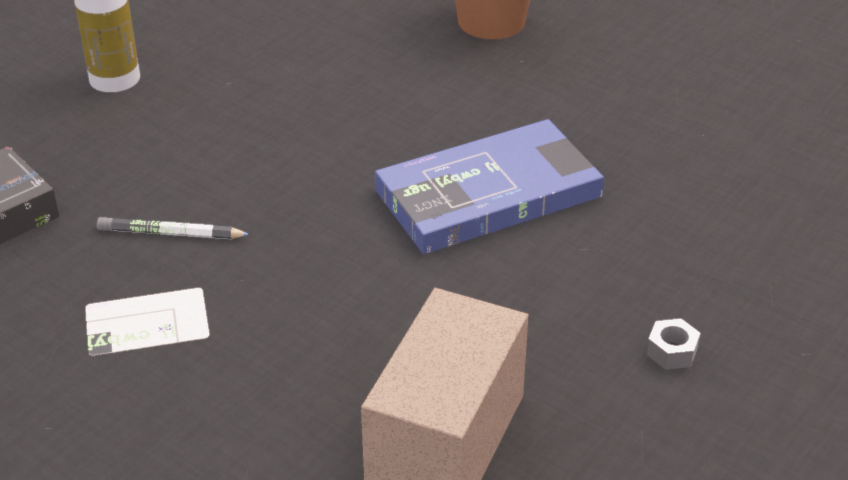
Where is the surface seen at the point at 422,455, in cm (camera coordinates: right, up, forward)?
(-0.1, -13.3, 87.0)

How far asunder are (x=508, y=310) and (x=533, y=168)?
238 millimetres

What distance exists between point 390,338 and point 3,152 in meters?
0.367

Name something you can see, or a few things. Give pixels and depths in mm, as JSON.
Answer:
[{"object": "box", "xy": [487, 185], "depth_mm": 1123}, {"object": "nut", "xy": [670, 352], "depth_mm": 987}]

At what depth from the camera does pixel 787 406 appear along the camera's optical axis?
3.187 ft

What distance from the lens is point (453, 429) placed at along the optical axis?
850 millimetres

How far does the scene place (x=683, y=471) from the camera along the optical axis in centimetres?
92.8

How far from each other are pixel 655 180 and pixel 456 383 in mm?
359

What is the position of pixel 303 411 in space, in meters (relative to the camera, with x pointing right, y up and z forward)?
(-0.083, -0.118, 0.968)

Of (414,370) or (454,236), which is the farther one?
(454,236)

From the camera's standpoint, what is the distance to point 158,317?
1038 mm

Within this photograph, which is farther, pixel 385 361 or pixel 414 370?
pixel 385 361

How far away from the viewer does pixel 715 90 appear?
126.1cm

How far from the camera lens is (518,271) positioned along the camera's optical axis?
1077 mm

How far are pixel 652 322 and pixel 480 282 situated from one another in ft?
0.433

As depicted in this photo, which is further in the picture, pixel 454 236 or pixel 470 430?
pixel 454 236

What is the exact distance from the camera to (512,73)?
128.2 centimetres

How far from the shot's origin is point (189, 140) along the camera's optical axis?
1205 mm
